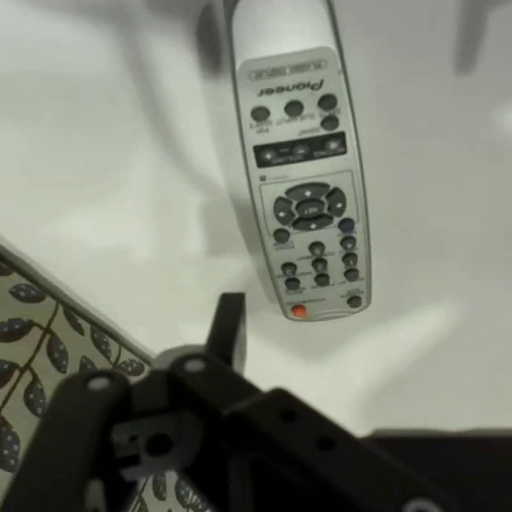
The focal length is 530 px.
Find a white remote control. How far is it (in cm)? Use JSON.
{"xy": [306, 167], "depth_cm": 21.0}
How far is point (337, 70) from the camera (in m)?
0.187
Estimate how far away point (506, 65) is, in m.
0.208
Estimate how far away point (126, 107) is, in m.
0.207
